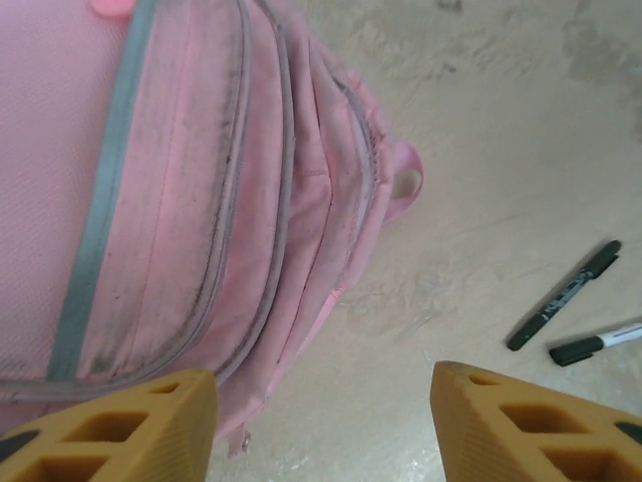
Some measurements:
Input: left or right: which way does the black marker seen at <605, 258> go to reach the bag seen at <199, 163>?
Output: left
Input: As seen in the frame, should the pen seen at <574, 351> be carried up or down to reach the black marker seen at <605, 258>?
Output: up
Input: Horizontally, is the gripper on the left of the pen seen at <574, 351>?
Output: Yes.
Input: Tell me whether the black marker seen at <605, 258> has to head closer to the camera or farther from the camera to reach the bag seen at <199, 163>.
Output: closer
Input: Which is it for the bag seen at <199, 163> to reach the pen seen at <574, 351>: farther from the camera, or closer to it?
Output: farther
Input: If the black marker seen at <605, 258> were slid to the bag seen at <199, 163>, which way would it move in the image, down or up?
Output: up
